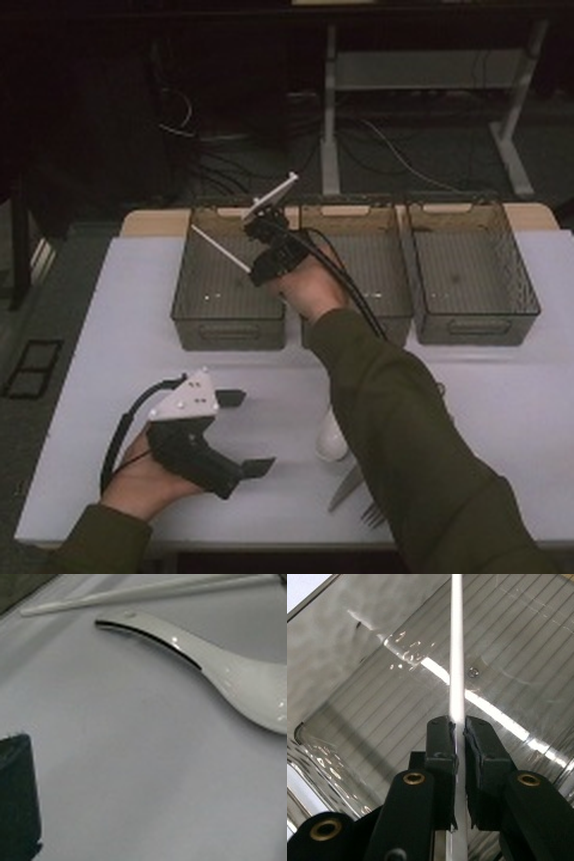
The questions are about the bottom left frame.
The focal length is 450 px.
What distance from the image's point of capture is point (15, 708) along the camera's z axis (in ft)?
0.661

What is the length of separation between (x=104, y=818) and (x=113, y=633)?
104 mm

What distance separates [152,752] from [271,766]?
0.160ft

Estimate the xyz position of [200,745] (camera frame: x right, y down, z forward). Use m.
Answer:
(0.024, 0.012, 0.187)

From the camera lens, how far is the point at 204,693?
206mm

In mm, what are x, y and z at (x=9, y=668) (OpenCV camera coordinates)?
(-60, -22, 217)

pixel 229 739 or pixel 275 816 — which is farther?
pixel 229 739

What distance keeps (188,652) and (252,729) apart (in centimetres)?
4.6

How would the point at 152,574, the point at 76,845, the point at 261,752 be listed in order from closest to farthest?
the point at 76,845 < the point at 261,752 < the point at 152,574

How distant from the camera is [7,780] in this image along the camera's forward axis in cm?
8.4

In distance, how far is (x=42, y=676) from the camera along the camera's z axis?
214mm

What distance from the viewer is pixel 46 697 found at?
206 mm

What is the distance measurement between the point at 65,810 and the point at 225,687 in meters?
0.082

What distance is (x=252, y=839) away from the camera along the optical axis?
6.24 inches

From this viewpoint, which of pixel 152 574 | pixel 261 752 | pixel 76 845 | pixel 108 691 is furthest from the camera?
pixel 152 574

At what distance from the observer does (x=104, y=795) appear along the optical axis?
17.2cm

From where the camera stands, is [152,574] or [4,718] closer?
[4,718]

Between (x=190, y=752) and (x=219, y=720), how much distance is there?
21 millimetres

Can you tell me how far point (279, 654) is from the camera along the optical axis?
223 millimetres

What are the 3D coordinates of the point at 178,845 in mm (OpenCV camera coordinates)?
(12, 45, 158)

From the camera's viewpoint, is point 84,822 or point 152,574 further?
point 152,574

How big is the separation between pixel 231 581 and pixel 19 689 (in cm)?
14.0

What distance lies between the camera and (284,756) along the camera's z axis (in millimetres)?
182
